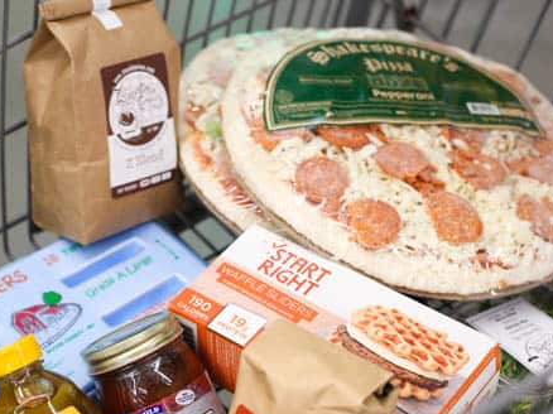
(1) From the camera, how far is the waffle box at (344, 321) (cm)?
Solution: 99.2 cm
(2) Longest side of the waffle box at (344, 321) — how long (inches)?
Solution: 8.1 in
